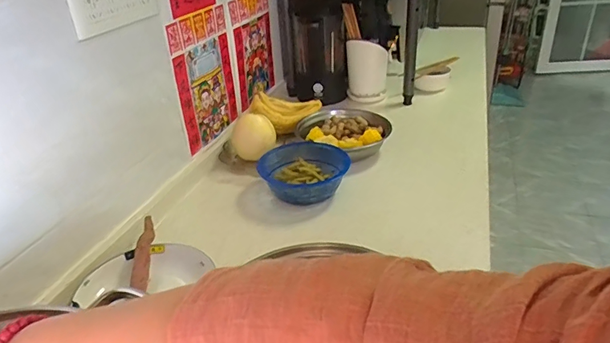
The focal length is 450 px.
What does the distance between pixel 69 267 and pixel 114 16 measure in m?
0.38

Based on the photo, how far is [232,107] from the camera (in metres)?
1.10

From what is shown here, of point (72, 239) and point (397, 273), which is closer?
point (397, 273)

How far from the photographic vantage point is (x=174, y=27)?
2.793 feet

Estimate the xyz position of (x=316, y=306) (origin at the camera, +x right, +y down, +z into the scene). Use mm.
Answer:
(5, 57, 193)

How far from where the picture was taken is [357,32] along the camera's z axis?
123.2 cm

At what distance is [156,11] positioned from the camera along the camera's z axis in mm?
792

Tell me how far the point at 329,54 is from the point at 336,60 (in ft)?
0.10

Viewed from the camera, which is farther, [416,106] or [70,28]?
[416,106]

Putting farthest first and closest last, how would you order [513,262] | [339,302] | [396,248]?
[513,262] > [396,248] > [339,302]

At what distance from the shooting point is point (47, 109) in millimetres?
619

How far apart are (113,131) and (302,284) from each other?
63.3cm

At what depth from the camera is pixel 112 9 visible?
68.8 centimetres

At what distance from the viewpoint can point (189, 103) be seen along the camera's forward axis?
92.7 cm

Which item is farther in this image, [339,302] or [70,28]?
[70,28]

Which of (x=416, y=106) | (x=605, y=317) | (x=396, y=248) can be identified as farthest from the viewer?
(x=416, y=106)

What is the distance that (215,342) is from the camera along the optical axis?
0.650ft

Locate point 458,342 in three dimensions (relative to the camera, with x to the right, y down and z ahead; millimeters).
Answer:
(54, 60, 159)

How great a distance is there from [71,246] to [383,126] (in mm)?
689

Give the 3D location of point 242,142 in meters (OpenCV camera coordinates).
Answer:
(-0.139, -0.065, 1.013)

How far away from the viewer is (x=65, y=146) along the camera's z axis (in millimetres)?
661

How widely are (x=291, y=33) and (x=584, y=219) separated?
166.9cm

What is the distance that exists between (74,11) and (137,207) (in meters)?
0.34
